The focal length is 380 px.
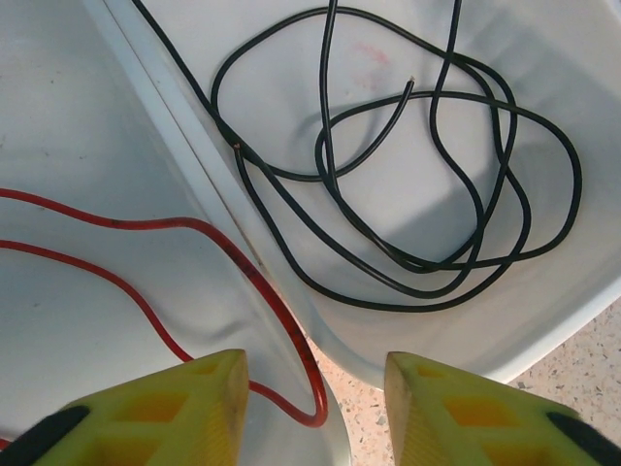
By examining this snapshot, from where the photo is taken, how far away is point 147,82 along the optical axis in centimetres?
10.9

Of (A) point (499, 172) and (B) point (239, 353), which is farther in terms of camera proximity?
(A) point (499, 172)

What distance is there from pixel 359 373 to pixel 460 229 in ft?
0.35

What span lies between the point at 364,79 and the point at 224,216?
0.12 metres

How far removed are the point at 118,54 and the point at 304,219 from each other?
7.9cm

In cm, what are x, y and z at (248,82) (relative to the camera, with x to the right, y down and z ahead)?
(-2.9, -7.2, 18.0)

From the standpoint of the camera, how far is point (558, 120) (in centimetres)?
17.7

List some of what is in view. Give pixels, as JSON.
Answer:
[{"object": "black cable", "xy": [408, 194]}]

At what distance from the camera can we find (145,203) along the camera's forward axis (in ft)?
0.54

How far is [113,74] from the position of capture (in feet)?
0.54

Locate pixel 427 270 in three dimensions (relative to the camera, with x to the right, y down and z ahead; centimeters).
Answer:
(5.3, 1.7, 17.2)

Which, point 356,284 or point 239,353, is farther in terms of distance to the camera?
point 356,284

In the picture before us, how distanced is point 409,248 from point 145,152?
5.00 inches

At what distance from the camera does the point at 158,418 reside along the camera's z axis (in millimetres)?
72

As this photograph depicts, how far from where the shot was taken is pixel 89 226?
0.523ft

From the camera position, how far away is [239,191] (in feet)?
0.35

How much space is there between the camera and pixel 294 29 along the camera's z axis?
0.19m

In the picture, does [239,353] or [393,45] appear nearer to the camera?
[239,353]
